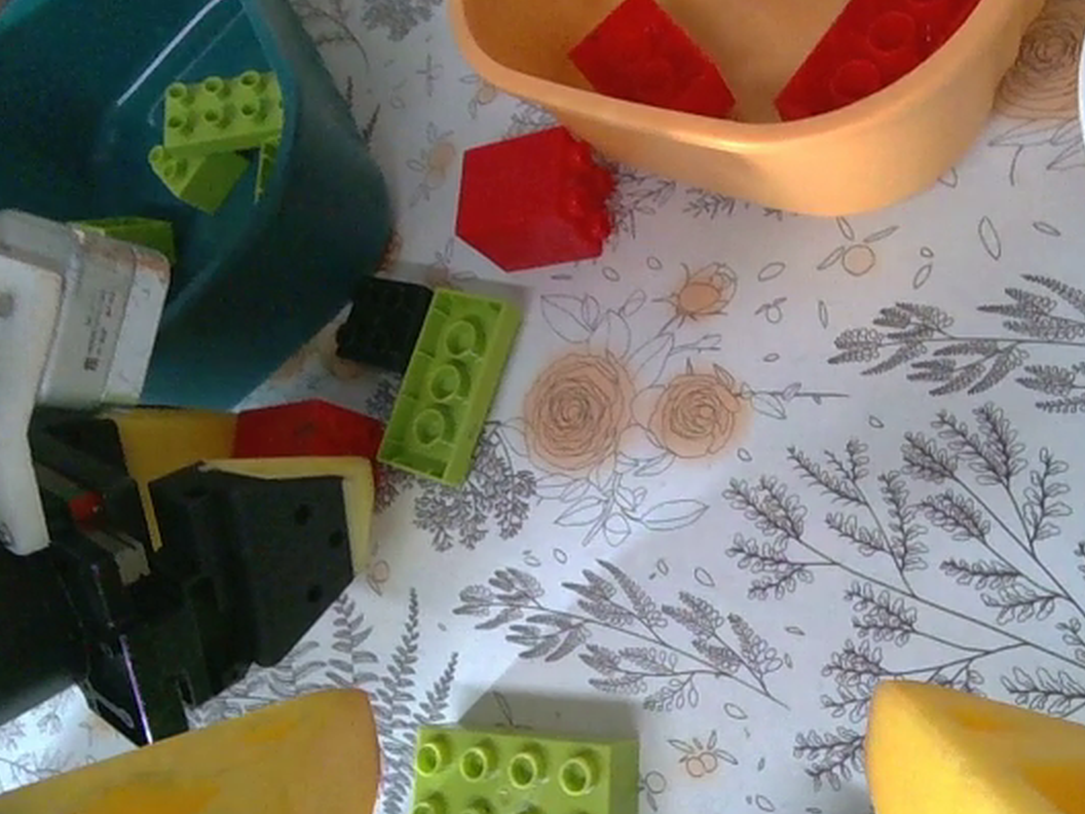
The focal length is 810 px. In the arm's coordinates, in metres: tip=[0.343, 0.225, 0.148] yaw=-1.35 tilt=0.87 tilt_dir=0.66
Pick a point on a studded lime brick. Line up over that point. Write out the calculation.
Studded lime brick: pixel (525, 796)
Going straight down, the gripper lands at: (846, 702)
Error right in the image: about -0.085 m
Error up in the image: about -0.023 m
Image right, in the arm's axes = (cos(yaw), sin(yaw)) = (cos(-1.35), sin(-1.35)) = (0.219, -0.976)
Image up, in the arm's axes = (-sin(yaw), cos(yaw)) = (0.976, 0.219)
Move = error right * image right + error up * image up = -0.085 * (0.219, -0.976) + (-0.023) * (0.976, 0.219) = (-0.041, 0.078) m
New position = tip + move = (0.343, 0.225) + (-0.041, 0.078) = (0.302, 0.303) m
Distance to move = sqrt((-0.041)^2 + 0.078^2) = 0.088 m
Lined up to begin with (within 0.02 m)? 0.088 >= 0.02, so no
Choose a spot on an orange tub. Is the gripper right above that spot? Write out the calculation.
Orange tub: pixel (833, 153)
Going straight down, the gripper lands at: (846, 702)
Error right in the image: about 0.022 m
Error up in the image: about 0.119 m
Image right, in the arm's axes = (cos(yaw), sin(yaw)) = (cos(-1.35), sin(-1.35)) = (0.219, -0.976)
Image up, in the arm's axes = (-sin(yaw), cos(yaw)) = (0.976, 0.219)
Move = error right * image right + error up * image up = 0.022 * (0.219, -0.976) + 0.119 * (0.976, 0.219) = (0.121, 0.005) m
New position = tip + move = (0.343, 0.225) + (0.121, 0.005) = (0.464, 0.230) m
Distance to move = sqrt(0.121^2 + 0.005^2) = 0.121 m
Lined up (within 0.02 m)? 0.121 >= 0.02, so no
